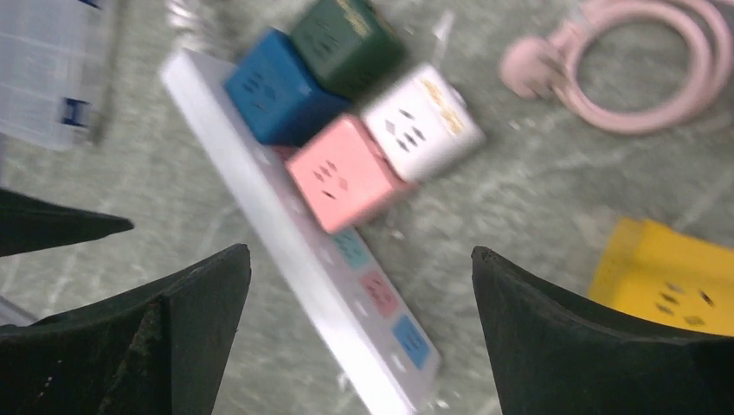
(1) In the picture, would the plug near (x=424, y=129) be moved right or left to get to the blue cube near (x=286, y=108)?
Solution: left
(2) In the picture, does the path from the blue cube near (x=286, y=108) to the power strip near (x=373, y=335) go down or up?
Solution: down
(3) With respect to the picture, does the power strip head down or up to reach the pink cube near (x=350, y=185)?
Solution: up
